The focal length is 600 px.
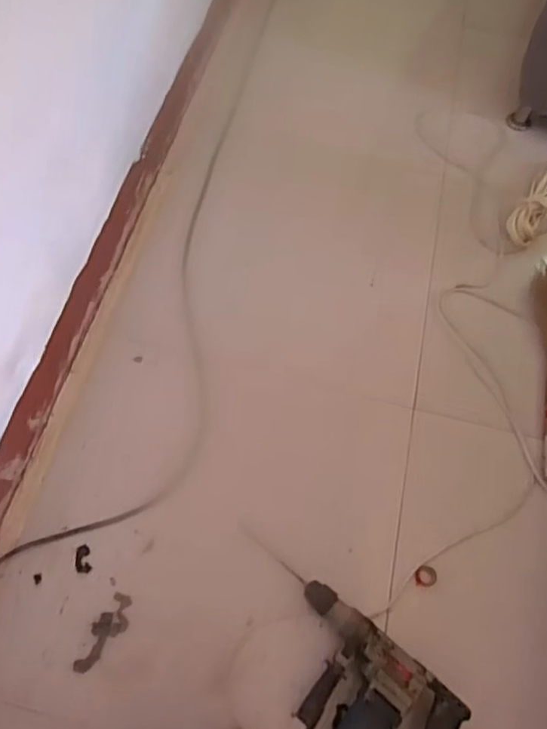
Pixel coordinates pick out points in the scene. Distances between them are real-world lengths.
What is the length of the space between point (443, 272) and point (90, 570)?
3.716 feet

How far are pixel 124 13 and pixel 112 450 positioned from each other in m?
0.95

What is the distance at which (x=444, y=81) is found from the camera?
186.5 centimetres

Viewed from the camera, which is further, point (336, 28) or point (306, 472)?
point (336, 28)

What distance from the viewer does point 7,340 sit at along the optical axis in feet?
3.65

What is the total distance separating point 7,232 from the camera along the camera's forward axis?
104.2cm

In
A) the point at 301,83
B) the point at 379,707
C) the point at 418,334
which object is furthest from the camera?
the point at 301,83

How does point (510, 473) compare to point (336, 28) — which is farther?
point (336, 28)

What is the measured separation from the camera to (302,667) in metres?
1.20

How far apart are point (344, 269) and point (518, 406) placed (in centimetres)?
56.9

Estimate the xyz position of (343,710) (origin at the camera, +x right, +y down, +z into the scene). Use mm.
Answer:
(129, 636, 1154)

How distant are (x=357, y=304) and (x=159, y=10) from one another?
87.3 centimetres

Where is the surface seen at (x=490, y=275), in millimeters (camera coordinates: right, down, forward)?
(582, -240, 1596)

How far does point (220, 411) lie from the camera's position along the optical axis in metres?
1.42

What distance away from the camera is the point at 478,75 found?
189.1 cm

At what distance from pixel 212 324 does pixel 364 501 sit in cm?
55.7

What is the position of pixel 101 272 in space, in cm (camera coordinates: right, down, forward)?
(-43.1, -23.3, 147.8)

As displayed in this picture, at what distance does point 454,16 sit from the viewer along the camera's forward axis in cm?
200.5

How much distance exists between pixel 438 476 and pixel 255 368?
19.46 inches

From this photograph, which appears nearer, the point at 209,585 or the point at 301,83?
the point at 209,585

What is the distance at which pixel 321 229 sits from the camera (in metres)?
1.77

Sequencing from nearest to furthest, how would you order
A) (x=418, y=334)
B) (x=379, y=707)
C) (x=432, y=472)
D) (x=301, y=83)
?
(x=379, y=707) → (x=432, y=472) → (x=418, y=334) → (x=301, y=83)

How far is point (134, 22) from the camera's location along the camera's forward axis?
127.8 centimetres
